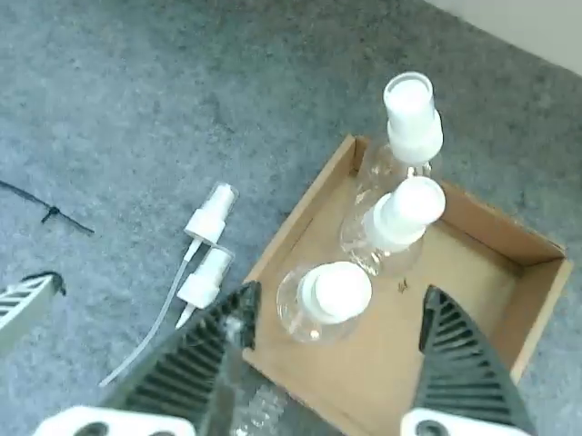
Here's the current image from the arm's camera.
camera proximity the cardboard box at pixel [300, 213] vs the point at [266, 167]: the cardboard box at pixel [300, 213]
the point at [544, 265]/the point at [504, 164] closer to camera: the point at [544, 265]
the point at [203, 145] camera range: 30 cm
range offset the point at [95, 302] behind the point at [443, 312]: 16 cm
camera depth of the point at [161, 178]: 29 cm
